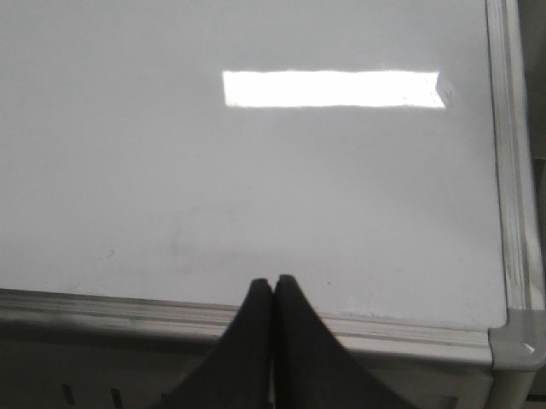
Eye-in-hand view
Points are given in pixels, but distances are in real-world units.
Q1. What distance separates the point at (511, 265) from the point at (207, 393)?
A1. Straight line: 0.220 m.

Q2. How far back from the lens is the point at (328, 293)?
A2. The point at (328, 293) sits about 0.237 m away.

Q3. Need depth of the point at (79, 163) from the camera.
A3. Somewhere near 0.269 m.

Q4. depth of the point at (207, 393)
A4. I'd estimate 0.065 m.

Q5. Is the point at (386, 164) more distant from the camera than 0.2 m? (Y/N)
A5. Y

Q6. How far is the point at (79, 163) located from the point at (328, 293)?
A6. 0.176 m or so.

